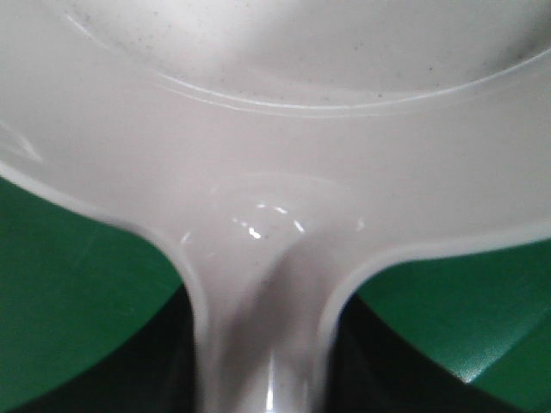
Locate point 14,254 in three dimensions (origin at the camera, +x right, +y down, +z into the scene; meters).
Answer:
(-0.124, 0.033, 0.213)

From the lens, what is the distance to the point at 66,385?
0.068m

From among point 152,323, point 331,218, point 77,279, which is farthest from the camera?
point 77,279

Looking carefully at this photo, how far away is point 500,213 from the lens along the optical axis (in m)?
0.111

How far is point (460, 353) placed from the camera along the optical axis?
7.65 inches

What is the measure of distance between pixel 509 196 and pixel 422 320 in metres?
0.103

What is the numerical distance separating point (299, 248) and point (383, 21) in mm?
68

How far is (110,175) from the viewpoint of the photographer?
107 millimetres

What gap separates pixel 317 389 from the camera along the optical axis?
0.291 feet

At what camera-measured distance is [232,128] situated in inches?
5.85

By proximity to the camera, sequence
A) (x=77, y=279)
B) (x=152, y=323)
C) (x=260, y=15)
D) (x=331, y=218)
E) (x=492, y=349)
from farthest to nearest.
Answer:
(x=77, y=279)
(x=492, y=349)
(x=260, y=15)
(x=331, y=218)
(x=152, y=323)

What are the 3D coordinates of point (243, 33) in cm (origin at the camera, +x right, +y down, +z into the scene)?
(-0.7, -5.1, 14.3)

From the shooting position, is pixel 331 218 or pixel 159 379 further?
pixel 331 218

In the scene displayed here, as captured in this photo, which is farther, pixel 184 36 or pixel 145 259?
pixel 145 259

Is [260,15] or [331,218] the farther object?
[260,15]

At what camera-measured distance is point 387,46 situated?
12.7cm

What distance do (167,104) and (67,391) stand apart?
4.10 inches

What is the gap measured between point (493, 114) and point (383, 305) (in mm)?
103

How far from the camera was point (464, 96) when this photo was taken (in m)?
0.122

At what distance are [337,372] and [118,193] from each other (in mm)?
65

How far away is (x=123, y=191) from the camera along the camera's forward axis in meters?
0.106

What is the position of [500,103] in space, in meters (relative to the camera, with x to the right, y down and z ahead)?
(0.063, -0.022, 0.114)

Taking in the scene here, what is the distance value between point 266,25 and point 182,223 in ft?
0.239
